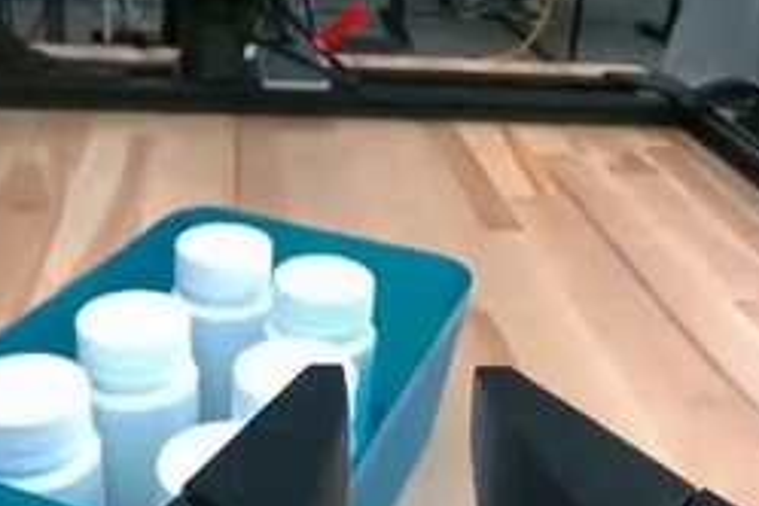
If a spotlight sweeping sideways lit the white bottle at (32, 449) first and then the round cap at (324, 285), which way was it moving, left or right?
Right

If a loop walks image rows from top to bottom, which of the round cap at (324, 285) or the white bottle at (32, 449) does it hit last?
The white bottle

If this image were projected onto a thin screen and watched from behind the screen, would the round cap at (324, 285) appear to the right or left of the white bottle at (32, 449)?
Left

